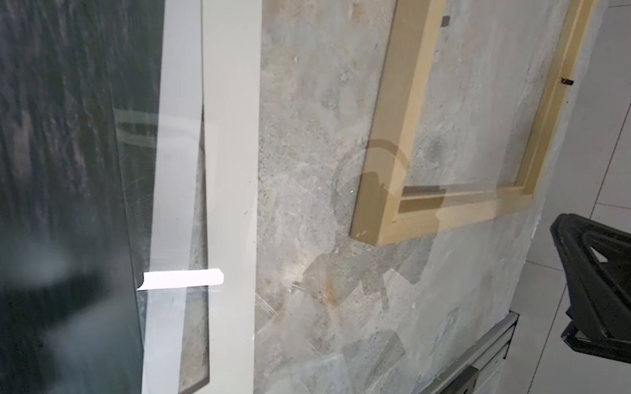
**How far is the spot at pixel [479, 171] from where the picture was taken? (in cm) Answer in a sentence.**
It's 36.6 centimeters away.

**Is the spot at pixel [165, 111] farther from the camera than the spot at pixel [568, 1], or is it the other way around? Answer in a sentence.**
The farther one is the spot at pixel [568, 1].

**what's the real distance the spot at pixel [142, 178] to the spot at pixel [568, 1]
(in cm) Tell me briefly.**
Just about 46.3 centimeters.

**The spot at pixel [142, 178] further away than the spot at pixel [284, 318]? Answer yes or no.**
no

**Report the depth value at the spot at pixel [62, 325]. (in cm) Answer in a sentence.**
The camera is 8.8 centimeters from the spot at pixel [62, 325].

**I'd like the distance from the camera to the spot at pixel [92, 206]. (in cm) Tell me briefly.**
Looks like 8.9 centimeters.

